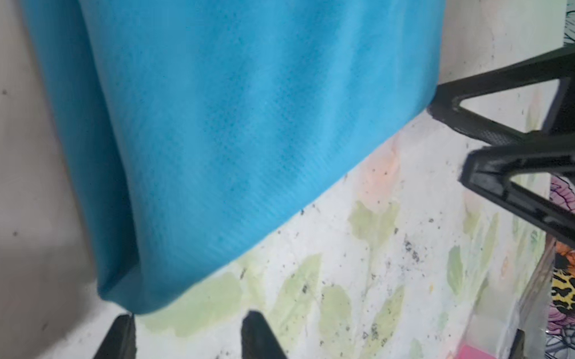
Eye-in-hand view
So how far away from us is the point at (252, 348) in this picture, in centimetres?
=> 8.8
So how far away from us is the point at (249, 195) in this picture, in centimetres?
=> 9.8
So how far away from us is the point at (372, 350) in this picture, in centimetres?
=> 25.1
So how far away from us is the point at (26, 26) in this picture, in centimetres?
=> 6.9
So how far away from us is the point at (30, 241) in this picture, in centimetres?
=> 8.2
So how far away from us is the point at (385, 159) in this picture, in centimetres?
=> 22.1
